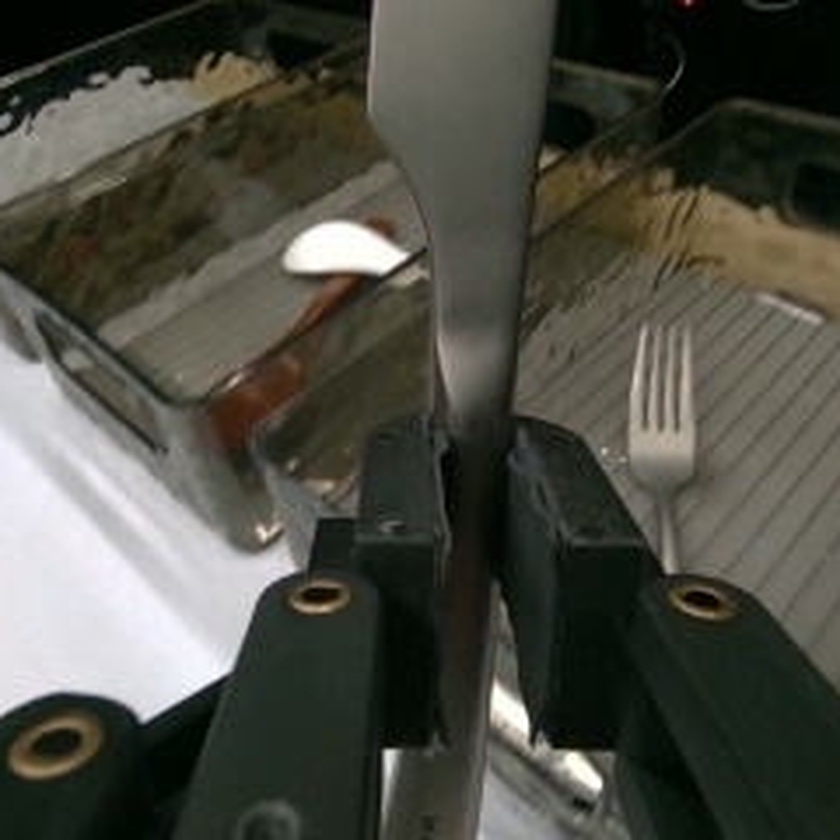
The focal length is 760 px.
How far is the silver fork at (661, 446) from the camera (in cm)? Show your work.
Physical span ≈ 2.4 cm
Opposite edges: (628, 446), (694, 446)
Span in the image = 694 - 628 = 66 px
Distance from the camera = focal length · physical span / span in the image = 760 · 2.4 / 66 = 27.6 cm
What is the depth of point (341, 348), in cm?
25.1
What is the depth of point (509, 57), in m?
0.081
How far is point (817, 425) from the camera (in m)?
0.284
